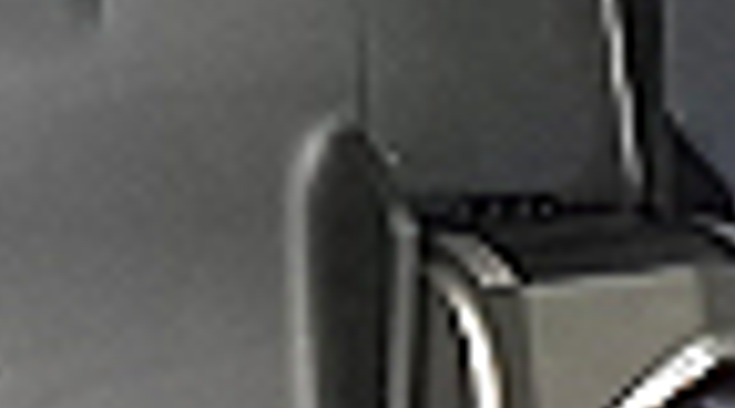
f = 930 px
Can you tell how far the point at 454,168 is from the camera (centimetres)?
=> 51.4 cm.
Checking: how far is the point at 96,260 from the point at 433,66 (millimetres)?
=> 217 mm.
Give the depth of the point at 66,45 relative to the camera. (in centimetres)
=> 39.9 cm.
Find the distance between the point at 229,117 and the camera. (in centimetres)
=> 42.8 cm.
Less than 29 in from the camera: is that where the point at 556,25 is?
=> Yes.
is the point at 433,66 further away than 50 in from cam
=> No.
